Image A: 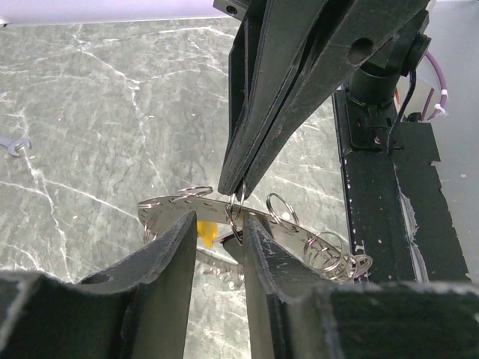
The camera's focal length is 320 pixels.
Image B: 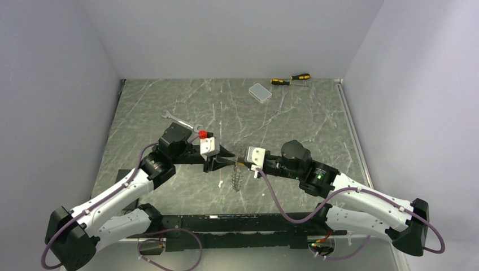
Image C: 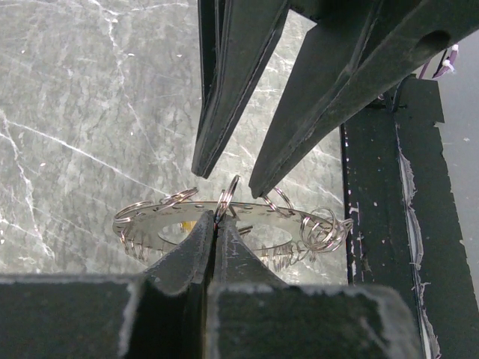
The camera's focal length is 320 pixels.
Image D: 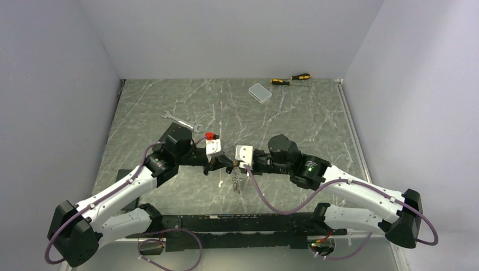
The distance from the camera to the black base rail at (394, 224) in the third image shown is 13.5 inches.
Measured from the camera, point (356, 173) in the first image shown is 16.6 inches away.
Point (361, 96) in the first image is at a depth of 18.1 inches.
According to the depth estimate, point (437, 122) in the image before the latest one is 15.6 inches from the camera.
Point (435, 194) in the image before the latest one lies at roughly 14.0 inches from the camera.
